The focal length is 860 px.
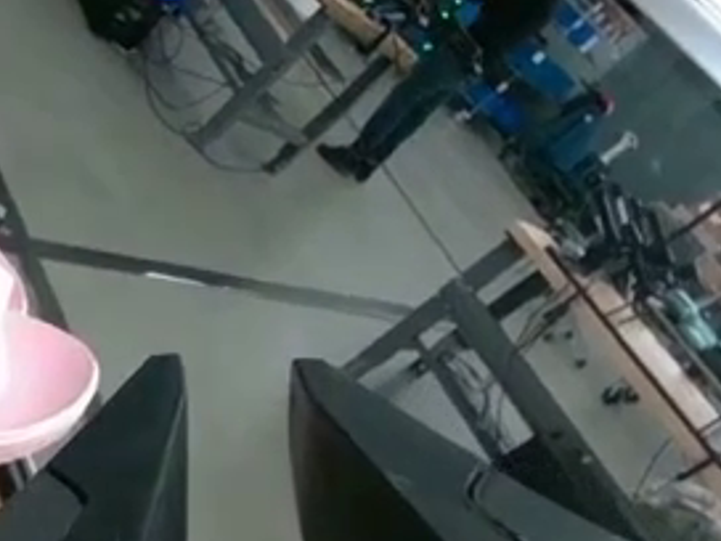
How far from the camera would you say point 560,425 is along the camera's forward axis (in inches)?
110.51

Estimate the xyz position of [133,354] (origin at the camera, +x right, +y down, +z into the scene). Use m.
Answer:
(-0.623, 0.232, 2.330)

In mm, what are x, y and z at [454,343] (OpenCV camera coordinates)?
(332, 271, 3403)

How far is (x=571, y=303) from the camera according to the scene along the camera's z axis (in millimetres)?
3015

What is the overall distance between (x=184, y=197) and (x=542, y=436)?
1464mm

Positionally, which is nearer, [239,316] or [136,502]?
[136,502]

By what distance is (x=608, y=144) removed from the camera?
17.911 feet

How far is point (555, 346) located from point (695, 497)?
63.1 cm

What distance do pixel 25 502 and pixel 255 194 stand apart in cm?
368.4

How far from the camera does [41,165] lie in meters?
2.545

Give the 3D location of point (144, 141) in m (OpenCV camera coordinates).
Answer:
(-0.823, -0.491, 3.217)

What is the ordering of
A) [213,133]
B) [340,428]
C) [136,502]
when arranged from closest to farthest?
[136,502]
[340,428]
[213,133]

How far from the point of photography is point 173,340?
8.320ft

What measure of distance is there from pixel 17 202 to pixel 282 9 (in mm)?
1665

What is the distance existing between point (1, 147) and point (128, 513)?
2.622m

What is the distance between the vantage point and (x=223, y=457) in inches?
94.02

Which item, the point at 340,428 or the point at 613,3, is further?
the point at 613,3

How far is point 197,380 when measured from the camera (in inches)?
98.95

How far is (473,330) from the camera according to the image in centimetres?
318.8

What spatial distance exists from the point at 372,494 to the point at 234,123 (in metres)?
3.823

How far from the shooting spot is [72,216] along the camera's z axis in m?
2.519

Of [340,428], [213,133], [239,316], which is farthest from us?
[213,133]

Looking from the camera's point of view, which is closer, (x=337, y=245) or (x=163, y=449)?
(x=163, y=449)
